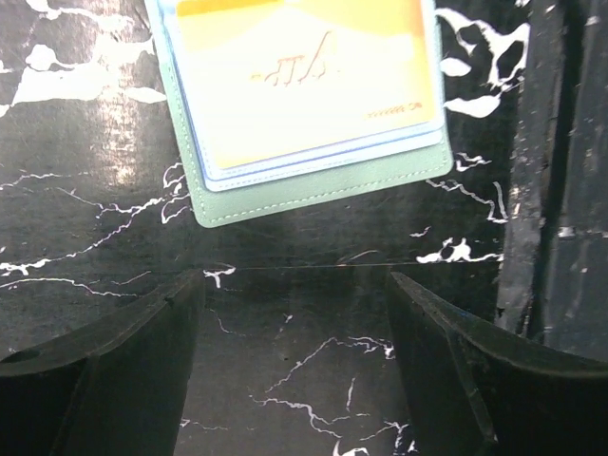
### The orange-yellow card @ (308, 70), left or right of the fingertips, and how much?
Right 0.6 centimetres

### What left-right shift would put the TCP in line with the card holder @ (355, 171)?
1: left 2.4 centimetres 2: right 2.4 centimetres
2: right 2.4 centimetres

### Robot self-check: advance 4.7 centimetres in gripper direction; still short of the card holder @ (355, 171)?
1: Yes 2: No
2: No

### Tell me the distance between the camera and the orange-yellow card @ (308, 70).
1: 14.7 centimetres 2: 56.9 centimetres 3: 28.9 centimetres
1: 14.7 centimetres

